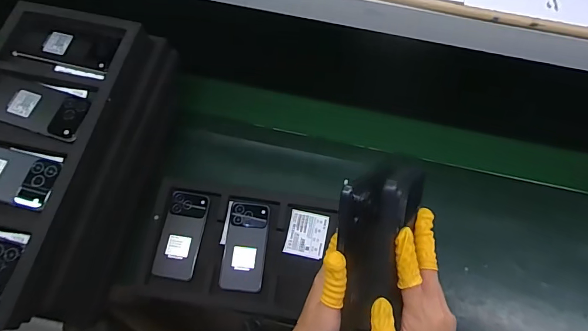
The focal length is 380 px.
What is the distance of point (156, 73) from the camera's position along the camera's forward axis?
70.1 centimetres

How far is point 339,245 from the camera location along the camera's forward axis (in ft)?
1.07

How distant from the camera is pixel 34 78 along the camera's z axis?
609 millimetres

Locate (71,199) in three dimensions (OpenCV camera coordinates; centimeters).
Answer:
(-31.8, 4.8, 54.0)

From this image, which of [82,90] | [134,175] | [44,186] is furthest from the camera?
[134,175]

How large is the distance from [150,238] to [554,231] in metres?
0.81

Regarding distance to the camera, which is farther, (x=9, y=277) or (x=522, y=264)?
(x=522, y=264)

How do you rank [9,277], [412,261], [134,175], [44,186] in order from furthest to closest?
[134,175] > [44,186] > [9,277] > [412,261]

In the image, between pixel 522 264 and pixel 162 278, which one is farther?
pixel 522 264

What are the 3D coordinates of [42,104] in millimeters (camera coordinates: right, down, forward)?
(-394, -95, 593)

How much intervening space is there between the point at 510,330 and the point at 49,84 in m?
0.94

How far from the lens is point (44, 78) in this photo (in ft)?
2.01

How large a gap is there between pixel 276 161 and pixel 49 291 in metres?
0.50

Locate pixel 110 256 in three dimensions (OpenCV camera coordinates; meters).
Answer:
(-0.325, 0.161, 0.671)

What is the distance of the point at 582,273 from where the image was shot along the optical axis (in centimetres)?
76.6

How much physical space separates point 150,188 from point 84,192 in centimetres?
20.7

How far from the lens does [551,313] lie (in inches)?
29.36

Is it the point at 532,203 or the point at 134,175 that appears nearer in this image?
the point at 134,175

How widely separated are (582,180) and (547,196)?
0.294 feet

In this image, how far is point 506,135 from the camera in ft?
2.69

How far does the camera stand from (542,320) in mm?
741

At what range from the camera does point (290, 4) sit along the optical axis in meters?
0.54

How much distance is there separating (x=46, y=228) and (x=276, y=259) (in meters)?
0.37
